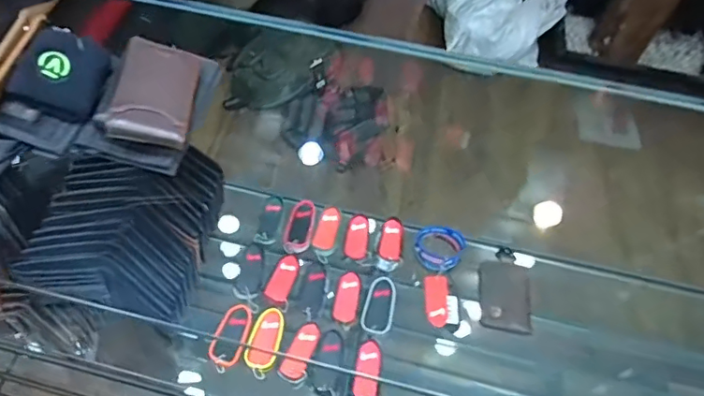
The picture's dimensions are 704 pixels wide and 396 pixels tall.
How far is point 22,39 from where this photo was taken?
469 millimetres

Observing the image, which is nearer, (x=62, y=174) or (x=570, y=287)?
(x=62, y=174)

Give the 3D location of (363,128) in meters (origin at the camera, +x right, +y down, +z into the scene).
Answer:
(0.033, -0.255, 2.044)

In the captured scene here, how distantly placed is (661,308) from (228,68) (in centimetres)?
166.2

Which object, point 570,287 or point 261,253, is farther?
point 570,287

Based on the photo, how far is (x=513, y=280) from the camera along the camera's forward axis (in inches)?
31.94

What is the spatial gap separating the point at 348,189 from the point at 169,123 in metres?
1.635

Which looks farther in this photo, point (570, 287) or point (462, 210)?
point (462, 210)

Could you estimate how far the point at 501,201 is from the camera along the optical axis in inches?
83.71

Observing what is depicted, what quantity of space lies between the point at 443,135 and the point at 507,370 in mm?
964

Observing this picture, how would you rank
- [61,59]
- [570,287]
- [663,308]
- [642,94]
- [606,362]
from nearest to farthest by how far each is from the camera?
[61,59] < [642,94] < [606,362] < [663,308] < [570,287]

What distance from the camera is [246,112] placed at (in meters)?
2.219

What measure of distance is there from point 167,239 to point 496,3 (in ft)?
6.642

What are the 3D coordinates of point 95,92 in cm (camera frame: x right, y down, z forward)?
(-24.4, -10.1, 48.9)

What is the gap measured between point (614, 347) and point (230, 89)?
1.645m

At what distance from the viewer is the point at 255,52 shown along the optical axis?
2.113 meters

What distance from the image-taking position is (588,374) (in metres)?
1.301

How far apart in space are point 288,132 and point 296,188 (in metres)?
0.221

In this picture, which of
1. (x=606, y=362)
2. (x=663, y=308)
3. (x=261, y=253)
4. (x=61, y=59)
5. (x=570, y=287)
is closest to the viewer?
(x=61, y=59)

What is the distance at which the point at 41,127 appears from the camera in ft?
1.526

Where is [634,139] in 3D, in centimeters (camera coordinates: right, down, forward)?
(107.1, -22.4, 228.5)

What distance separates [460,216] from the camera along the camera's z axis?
216.8 centimetres

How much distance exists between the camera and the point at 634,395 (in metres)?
1.281
